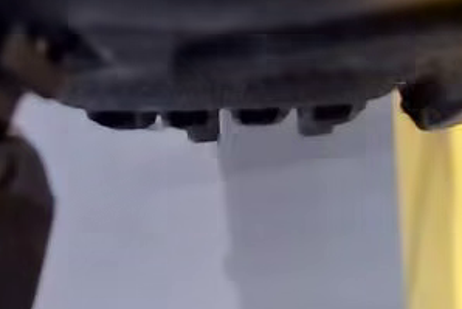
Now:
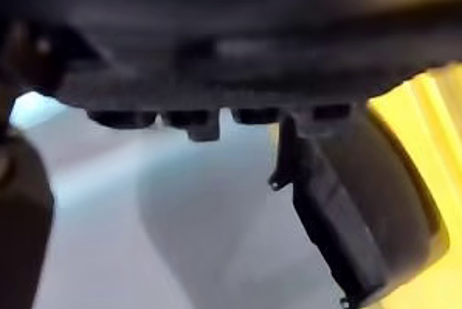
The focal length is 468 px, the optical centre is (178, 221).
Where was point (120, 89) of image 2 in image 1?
on the gripper
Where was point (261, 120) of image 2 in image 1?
on the gripper
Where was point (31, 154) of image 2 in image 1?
on the gripper
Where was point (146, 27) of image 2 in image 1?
on the gripper
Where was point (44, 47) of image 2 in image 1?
on the gripper
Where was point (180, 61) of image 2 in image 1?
on the gripper
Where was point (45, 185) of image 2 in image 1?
on the gripper
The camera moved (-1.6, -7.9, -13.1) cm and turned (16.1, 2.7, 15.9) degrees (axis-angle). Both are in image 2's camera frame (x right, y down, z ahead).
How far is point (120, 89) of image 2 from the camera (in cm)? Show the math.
Match in image 1: it moves with the camera, so can't triangulate
Depth: about 7.0 cm
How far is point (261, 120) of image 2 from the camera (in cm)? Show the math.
Match in image 1: it moves with the camera, so can't triangulate
Depth: about 9.2 cm
